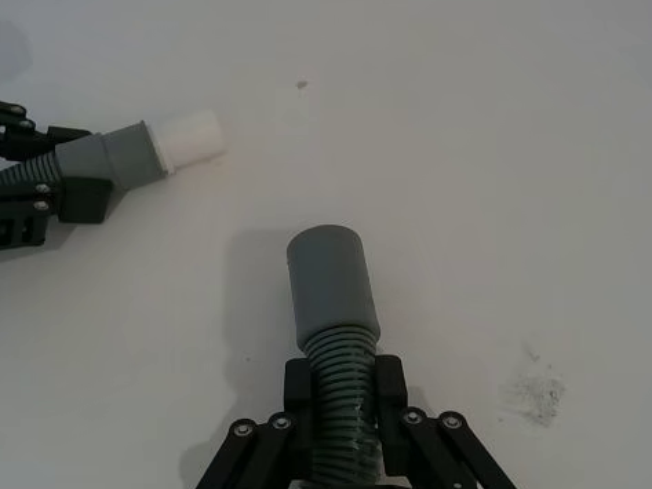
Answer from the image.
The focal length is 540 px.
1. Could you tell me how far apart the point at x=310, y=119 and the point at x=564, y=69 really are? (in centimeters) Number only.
13.8
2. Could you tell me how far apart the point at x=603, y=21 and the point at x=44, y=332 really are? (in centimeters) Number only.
33.2
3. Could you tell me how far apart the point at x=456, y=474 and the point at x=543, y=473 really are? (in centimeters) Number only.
6.1
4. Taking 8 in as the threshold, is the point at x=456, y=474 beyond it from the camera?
No.
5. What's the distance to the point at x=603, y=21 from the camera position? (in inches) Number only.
12.3
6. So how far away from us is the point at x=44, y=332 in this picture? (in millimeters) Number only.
223
